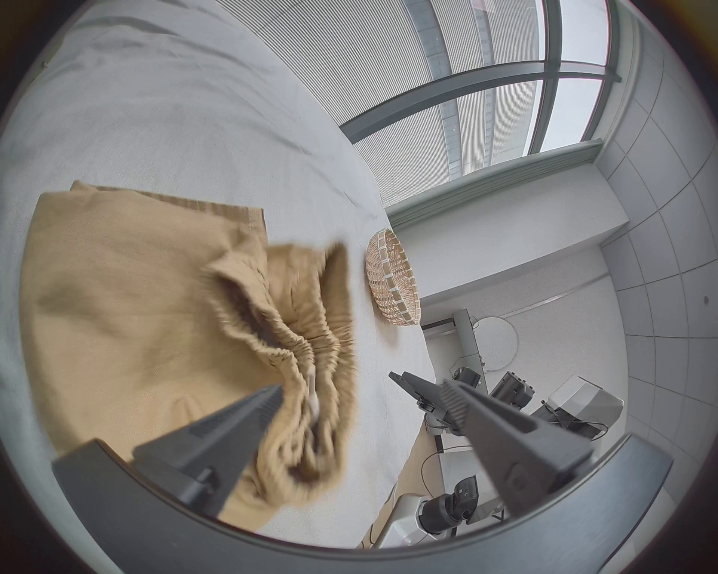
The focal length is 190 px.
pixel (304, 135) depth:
16 inches
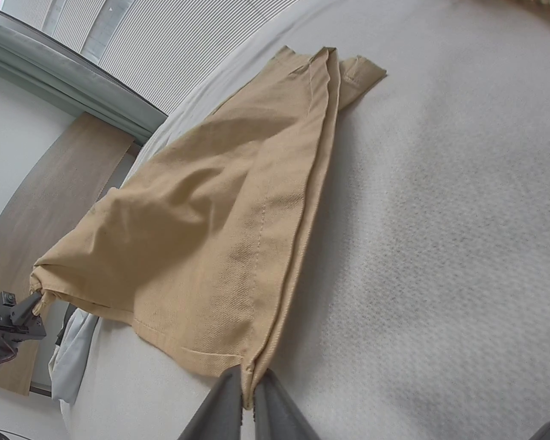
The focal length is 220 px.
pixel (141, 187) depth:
7 inches
